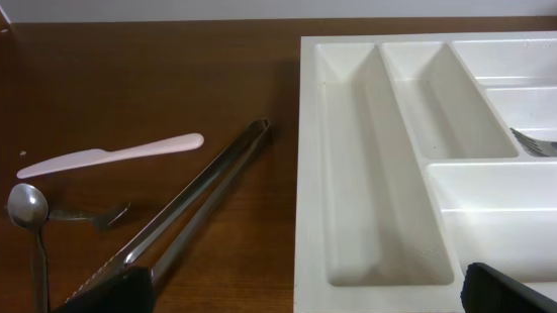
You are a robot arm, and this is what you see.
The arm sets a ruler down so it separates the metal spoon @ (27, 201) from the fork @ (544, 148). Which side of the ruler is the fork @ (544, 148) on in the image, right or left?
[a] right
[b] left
a
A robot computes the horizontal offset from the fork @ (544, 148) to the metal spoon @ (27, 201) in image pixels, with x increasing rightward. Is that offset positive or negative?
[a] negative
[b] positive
a
